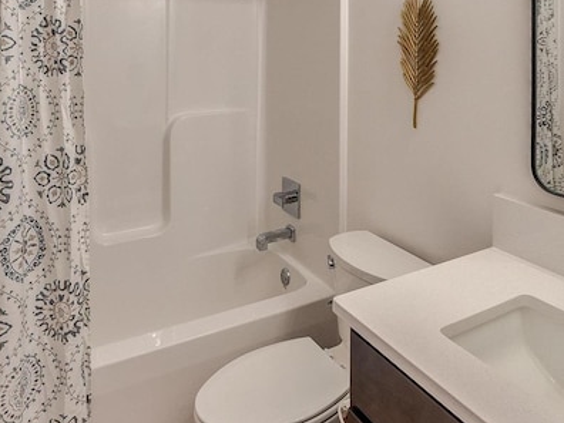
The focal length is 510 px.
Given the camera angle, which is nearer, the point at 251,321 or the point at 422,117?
the point at 422,117

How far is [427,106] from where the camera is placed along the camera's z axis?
1.47m

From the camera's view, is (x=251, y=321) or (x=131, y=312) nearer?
(x=251, y=321)

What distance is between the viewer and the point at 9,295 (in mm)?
1385

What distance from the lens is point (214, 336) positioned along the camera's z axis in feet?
5.64

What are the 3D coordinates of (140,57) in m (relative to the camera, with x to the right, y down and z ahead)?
(-0.61, -0.67, 2.27)

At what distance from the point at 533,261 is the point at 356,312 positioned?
48 centimetres

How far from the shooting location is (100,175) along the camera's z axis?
226 cm

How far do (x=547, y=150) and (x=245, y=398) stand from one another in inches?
40.7

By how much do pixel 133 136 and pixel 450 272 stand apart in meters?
1.66

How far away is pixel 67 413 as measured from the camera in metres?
1.52

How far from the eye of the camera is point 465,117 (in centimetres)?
134

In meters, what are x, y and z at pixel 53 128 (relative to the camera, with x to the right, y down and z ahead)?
(-0.62, -0.22, 1.44)

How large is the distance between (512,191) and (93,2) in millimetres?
1809

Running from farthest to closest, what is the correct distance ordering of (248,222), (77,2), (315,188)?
1. (248,222)
2. (315,188)
3. (77,2)

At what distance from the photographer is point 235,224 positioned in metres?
2.56

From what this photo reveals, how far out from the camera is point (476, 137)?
1.32 m

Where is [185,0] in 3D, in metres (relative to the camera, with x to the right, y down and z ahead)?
(-0.42, -0.94, 2.30)

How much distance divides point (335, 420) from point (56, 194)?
39.3 inches

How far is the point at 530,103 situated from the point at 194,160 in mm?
1605

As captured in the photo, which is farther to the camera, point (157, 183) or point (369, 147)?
point (157, 183)

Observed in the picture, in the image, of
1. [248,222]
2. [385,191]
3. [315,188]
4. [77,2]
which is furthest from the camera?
[248,222]

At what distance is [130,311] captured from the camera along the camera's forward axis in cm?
233
